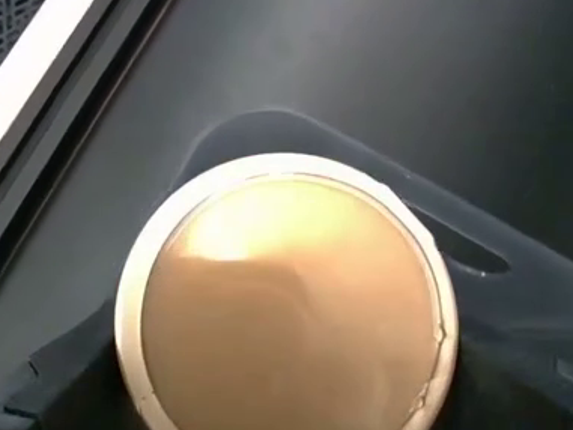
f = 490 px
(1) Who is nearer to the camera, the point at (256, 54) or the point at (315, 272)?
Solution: point at (315, 272)
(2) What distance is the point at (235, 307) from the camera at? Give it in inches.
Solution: 3.1
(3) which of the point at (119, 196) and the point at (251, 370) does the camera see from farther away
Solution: point at (119, 196)
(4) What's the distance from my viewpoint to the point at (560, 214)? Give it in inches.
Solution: 9.3
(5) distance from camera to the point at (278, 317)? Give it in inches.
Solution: 3.2
